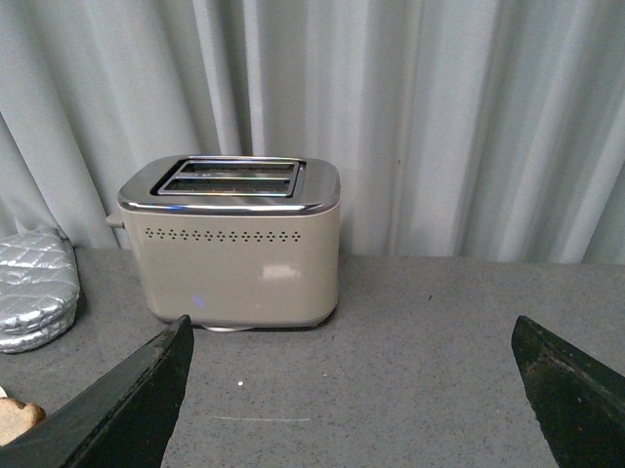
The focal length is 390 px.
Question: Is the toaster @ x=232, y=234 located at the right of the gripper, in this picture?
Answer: No

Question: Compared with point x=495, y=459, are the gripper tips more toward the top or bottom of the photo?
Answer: Top

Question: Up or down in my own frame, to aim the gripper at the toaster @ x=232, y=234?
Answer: Down

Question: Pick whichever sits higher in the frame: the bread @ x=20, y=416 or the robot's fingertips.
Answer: The robot's fingertips

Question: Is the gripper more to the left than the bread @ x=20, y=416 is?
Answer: No

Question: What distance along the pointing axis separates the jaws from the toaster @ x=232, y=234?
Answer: Roughly 286mm

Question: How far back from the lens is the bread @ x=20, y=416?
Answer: Roughly 372mm

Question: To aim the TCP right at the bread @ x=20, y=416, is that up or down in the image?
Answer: Down

